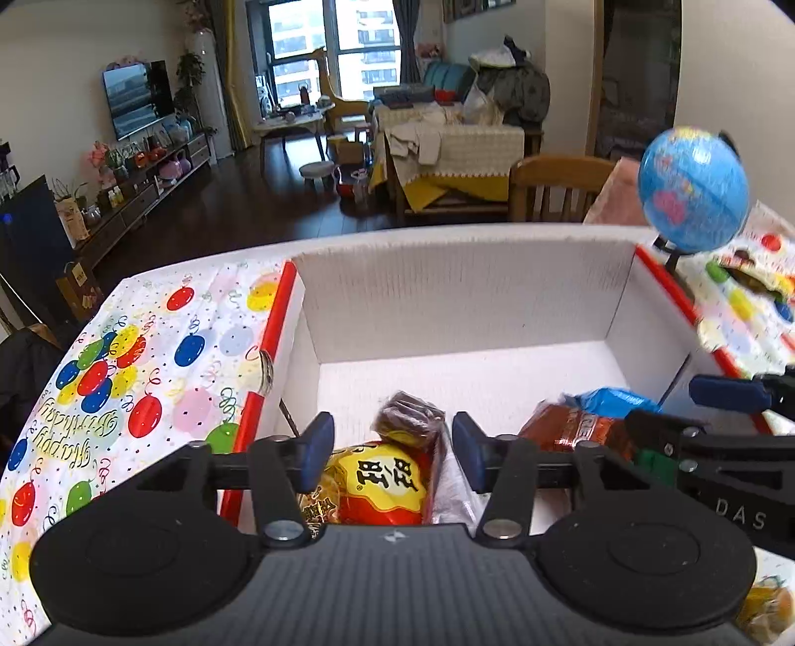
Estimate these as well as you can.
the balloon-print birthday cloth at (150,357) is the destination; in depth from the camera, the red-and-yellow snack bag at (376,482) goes farther
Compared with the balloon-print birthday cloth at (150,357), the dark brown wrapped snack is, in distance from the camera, closer.
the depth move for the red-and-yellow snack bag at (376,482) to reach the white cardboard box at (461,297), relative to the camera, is farther
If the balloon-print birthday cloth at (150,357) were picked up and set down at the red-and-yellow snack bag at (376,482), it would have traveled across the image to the right.
